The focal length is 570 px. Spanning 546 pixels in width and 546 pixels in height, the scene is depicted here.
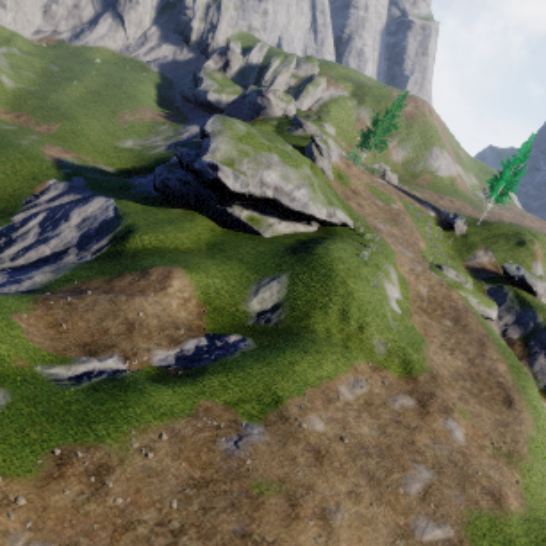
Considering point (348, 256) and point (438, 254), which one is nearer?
point (348, 256)

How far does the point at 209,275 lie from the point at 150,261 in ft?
12.9

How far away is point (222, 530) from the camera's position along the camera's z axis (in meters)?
19.3

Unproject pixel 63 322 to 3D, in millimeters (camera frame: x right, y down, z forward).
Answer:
(-11065, 2550, 28957)

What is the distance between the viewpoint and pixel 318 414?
26502 millimetres

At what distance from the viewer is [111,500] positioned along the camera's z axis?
18900 mm

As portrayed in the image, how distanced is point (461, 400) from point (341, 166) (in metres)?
31.3

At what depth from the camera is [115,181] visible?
4891cm

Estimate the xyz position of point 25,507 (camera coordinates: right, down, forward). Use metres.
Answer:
(-7.85, 7.40, 17.45)

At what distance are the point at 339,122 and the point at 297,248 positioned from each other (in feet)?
133

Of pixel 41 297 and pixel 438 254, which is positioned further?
pixel 438 254

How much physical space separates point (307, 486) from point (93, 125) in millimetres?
52100

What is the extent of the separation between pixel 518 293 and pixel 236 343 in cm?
3217

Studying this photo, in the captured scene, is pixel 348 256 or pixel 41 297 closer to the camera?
pixel 41 297

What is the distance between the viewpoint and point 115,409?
74.2 ft

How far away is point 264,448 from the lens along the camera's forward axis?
23.5 m

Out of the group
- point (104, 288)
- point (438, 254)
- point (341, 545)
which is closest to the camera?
point (341, 545)

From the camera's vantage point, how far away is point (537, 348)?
48.1 metres

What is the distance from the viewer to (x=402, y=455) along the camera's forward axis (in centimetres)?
2668

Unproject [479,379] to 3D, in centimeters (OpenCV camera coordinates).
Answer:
(1212, 630, 3608)

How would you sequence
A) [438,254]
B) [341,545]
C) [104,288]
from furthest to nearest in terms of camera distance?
[438,254] > [104,288] > [341,545]

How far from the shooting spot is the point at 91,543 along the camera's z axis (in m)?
17.4

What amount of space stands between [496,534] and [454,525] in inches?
74.9
